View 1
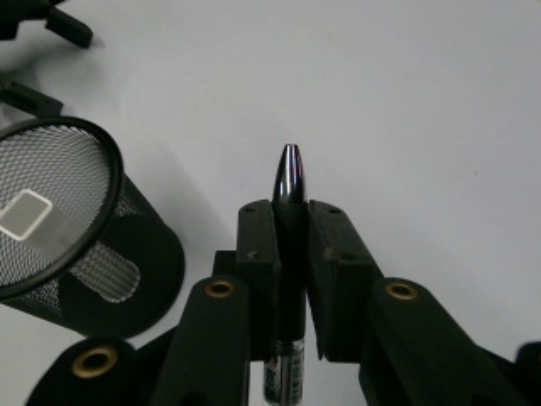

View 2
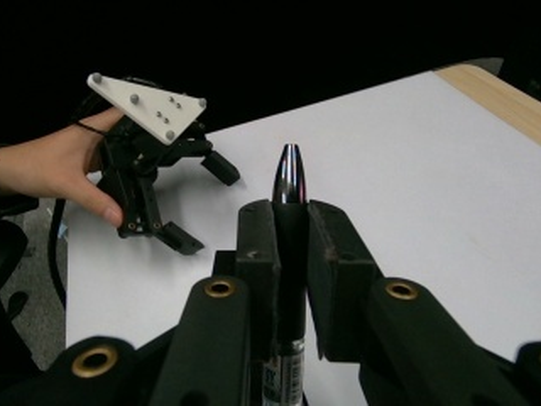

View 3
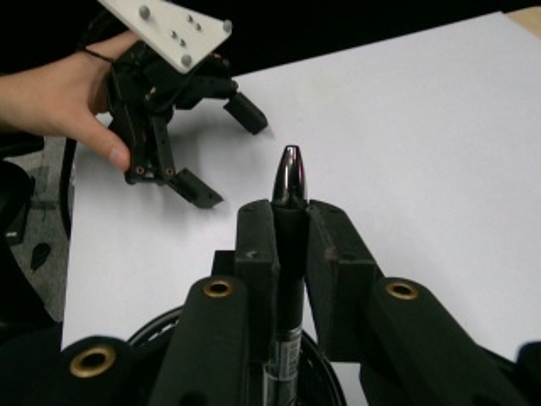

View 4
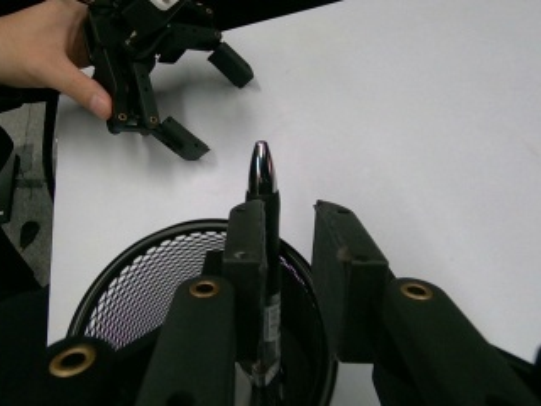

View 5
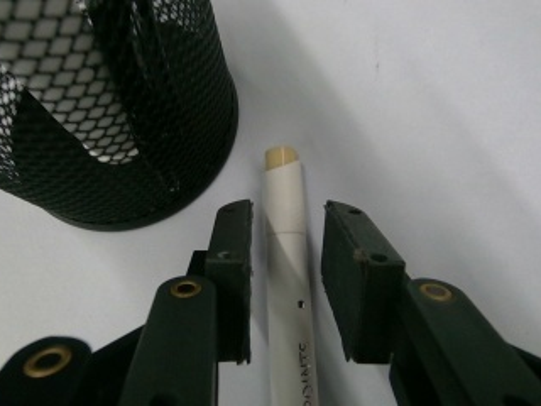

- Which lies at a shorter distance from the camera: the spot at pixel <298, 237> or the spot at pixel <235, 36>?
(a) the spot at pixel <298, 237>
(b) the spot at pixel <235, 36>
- a
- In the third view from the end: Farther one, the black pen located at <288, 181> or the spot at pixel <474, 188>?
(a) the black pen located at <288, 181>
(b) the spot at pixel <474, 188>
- b
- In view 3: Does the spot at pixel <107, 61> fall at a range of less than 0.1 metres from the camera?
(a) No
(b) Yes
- a
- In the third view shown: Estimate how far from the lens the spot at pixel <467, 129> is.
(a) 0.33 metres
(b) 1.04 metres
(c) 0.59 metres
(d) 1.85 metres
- a
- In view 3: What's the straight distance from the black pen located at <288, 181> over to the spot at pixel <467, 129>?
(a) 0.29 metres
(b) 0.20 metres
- a
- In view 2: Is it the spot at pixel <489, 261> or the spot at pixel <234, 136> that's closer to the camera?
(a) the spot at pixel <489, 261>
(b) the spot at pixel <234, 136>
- a
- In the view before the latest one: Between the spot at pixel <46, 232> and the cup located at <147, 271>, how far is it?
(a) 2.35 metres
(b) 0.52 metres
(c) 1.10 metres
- c
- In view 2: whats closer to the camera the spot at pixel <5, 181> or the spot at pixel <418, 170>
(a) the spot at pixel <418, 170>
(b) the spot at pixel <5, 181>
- b
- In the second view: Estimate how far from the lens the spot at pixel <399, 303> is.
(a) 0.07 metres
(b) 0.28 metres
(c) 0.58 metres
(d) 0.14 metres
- a
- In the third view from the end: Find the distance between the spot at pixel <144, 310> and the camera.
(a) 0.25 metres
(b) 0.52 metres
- a
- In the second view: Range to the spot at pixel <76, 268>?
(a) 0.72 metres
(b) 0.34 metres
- b
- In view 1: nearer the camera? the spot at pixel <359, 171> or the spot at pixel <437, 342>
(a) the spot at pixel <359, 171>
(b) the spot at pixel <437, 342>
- b
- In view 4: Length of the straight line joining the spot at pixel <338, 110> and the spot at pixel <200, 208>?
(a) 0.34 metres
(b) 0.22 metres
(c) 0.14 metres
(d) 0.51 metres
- c
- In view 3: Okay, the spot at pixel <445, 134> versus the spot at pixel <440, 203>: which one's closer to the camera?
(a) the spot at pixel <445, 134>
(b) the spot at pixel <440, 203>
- b
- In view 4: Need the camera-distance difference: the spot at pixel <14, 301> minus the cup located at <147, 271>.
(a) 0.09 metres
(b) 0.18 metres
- b
